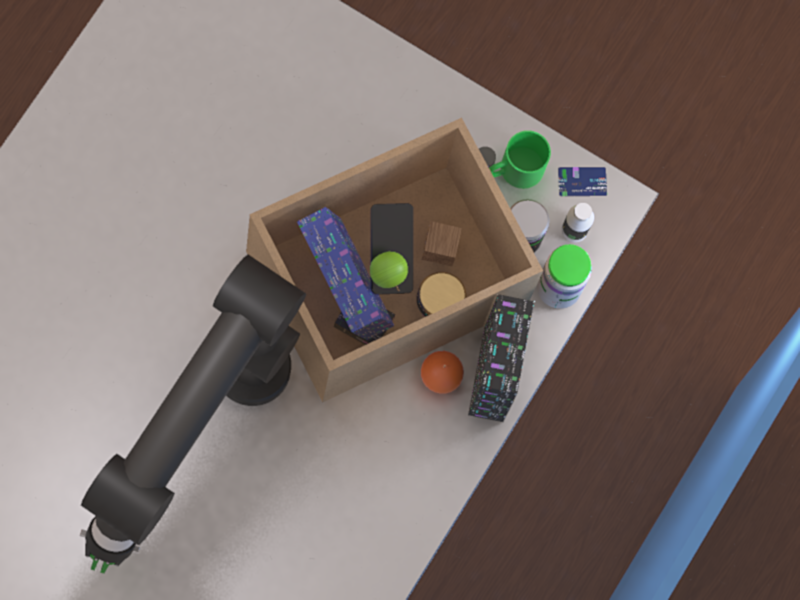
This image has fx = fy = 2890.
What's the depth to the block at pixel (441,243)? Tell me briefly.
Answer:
In this image, the depth of the block at pixel (441,243) is roughly 5.01 m.
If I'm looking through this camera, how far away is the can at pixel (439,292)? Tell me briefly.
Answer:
Along the camera's viewing axis, the can at pixel (439,292) is 5.00 m out.
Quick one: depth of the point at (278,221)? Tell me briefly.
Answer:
The camera is separated from the point at (278,221) by 4.90 m.
